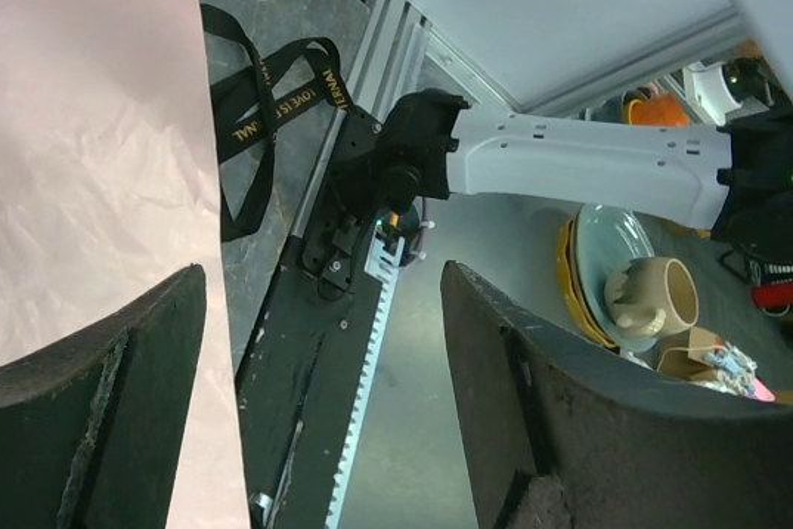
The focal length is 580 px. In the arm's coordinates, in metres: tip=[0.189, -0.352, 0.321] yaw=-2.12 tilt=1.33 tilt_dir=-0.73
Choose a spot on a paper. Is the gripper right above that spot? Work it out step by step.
Paper: at (33, 172)
Spot straight below the gripper: (58, 378)
Offset right in the picture ≈ -0.041 m
Offset up in the picture ≈ 0.134 m
Picture right, in the arm's axes = (cos(yaw), sin(yaw)) = (cos(-2.12), sin(-2.12)) = (-0.522, -0.853)
Picture up, in the arm's axes = (-sin(yaw), cos(yaw)) = (0.853, -0.522)
Move = offset right * picture right + offset up * picture up = -0.041 * (-0.522, -0.853) + 0.134 * (0.853, -0.522) = (0.136, -0.035) m
New position = tip + move = (0.189, -0.352) + (0.136, -0.035) = (0.325, -0.387) m
Length of the move = sqrt(0.136^2 + (-0.035)^2) = 0.140 m
Lined up (within 0.02 m)? 0.140 >= 0.02, so no
